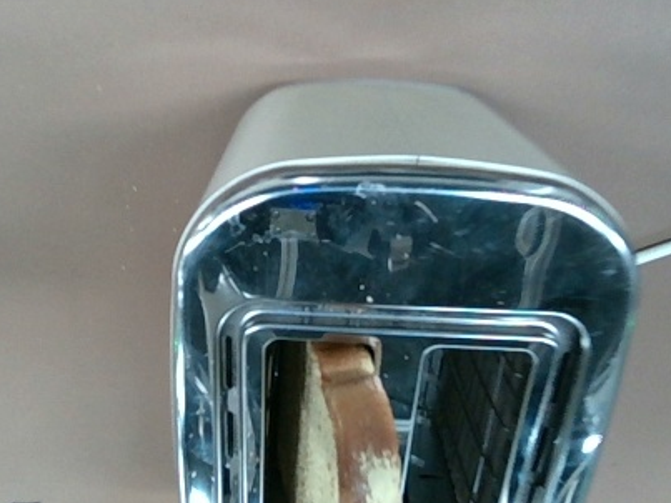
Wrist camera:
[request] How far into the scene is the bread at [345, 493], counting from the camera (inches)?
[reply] Looks like 7.3in.
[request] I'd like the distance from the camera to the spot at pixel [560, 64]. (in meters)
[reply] Roughly 0.354m.
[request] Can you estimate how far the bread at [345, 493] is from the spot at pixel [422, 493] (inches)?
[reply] Estimated: 5.0in.
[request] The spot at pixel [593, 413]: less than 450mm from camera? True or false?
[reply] True.
